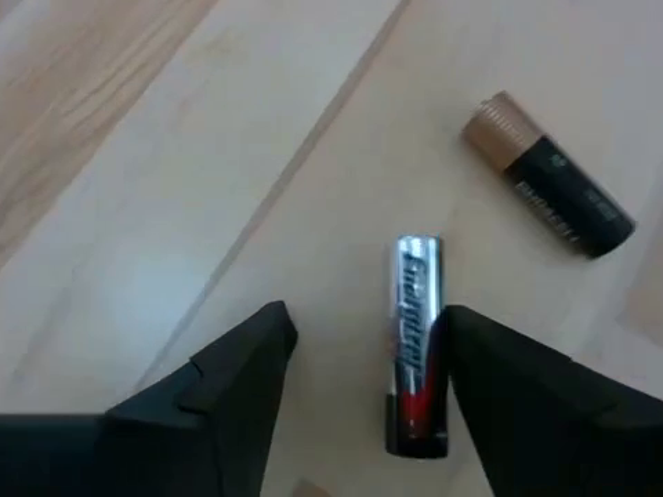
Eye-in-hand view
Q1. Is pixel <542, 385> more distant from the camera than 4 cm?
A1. Yes.

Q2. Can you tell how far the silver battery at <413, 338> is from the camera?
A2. Around 9.9 cm.

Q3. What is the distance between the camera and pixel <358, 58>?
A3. I'd say 11.7 cm.

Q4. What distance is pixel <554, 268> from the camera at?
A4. 11.4 cm or so.

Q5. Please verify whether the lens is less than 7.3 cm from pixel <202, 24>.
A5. No.

